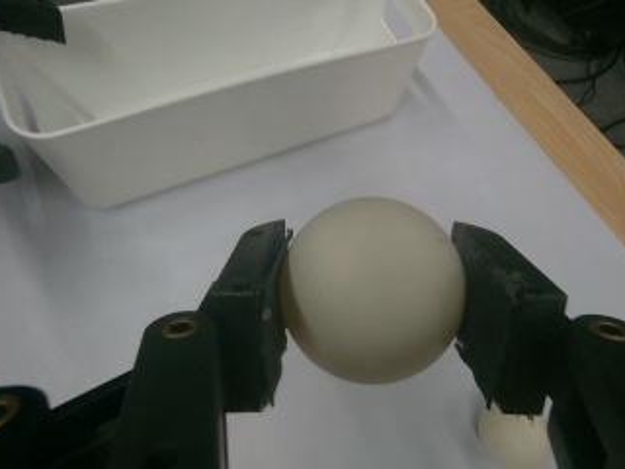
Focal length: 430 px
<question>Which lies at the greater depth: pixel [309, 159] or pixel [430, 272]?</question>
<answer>Pixel [309, 159]</answer>
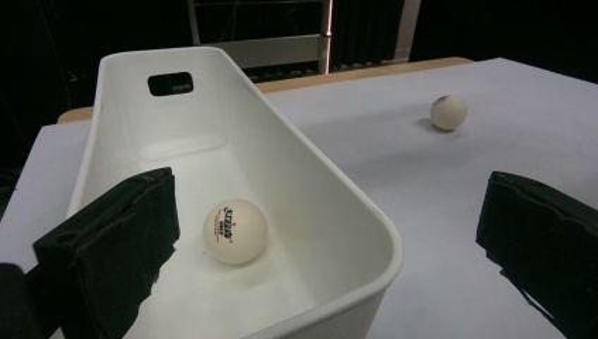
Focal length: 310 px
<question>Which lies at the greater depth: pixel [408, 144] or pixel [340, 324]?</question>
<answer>Pixel [408, 144]</answer>
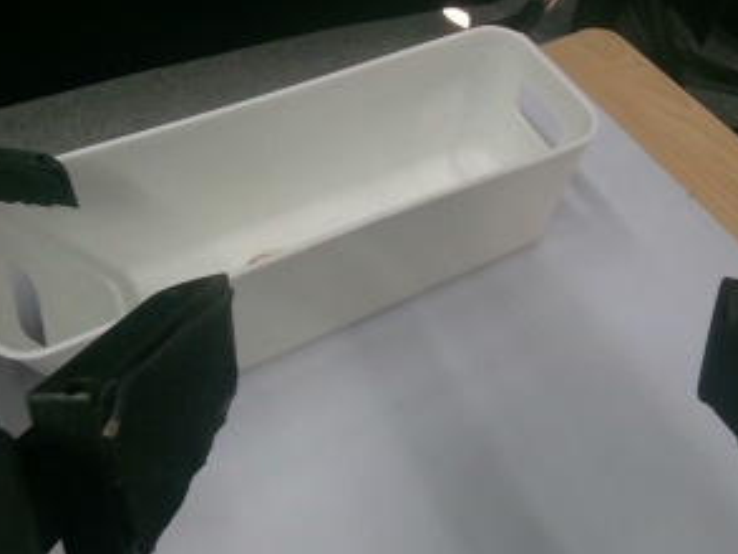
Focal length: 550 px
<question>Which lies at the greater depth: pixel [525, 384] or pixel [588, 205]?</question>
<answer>Pixel [588, 205]</answer>
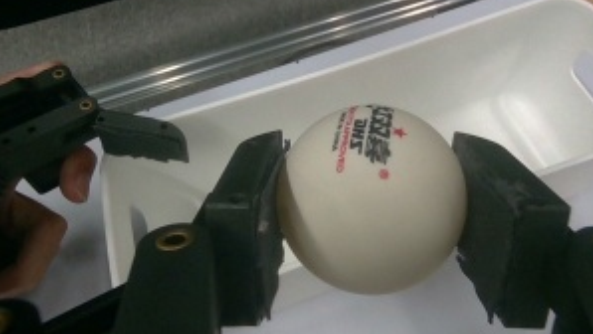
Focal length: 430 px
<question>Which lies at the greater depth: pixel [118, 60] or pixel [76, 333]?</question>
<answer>Pixel [118, 60]</answer>
